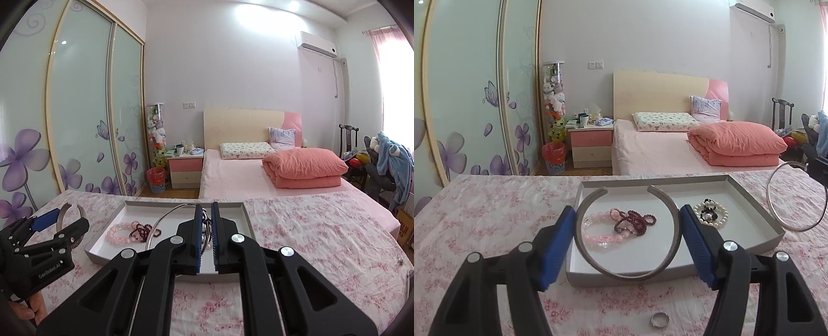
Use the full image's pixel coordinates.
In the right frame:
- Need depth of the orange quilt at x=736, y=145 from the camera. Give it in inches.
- 43.3 in.
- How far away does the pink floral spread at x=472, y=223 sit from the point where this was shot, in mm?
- 280 mm.
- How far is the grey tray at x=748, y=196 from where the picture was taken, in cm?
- 31.9 cm.
